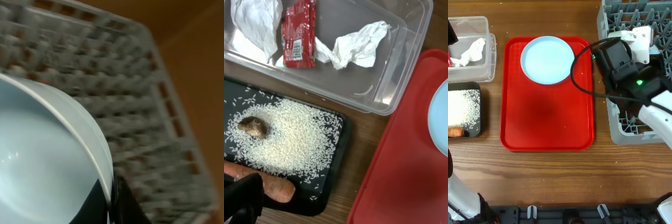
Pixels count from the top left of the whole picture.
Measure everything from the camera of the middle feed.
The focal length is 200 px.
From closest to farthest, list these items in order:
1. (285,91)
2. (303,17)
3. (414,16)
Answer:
(414,16) → (303,17) → (285,91)

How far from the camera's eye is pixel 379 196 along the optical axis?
1.294 feet

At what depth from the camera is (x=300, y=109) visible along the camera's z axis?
1.213ft

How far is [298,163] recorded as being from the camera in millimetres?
377

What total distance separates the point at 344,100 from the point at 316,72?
0.07 meters

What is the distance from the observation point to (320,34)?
362mm

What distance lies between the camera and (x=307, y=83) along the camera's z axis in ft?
1.20

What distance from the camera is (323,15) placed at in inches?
14.15

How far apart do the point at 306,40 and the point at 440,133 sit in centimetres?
30.7

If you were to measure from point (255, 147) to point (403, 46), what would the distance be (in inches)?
12.68

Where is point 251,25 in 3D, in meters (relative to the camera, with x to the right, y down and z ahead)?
(-0.133, -0.138, 0.341)

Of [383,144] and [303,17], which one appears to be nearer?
[303,17]

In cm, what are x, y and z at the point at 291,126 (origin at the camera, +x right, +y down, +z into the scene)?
(-7.7, 2.6, 37.1)

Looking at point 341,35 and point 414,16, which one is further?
point 341,35

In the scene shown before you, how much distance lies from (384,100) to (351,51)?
107 millimetres

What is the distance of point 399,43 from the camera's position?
0.37 m

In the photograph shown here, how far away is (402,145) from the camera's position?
0.39 meters
